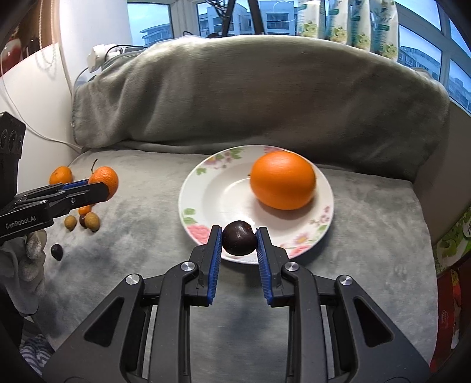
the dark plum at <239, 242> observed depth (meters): 0.110
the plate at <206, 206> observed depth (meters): 0.216
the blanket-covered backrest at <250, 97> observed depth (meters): 0.232
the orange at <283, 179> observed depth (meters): 0.179
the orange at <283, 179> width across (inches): 2.9
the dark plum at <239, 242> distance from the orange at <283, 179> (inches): 3.6
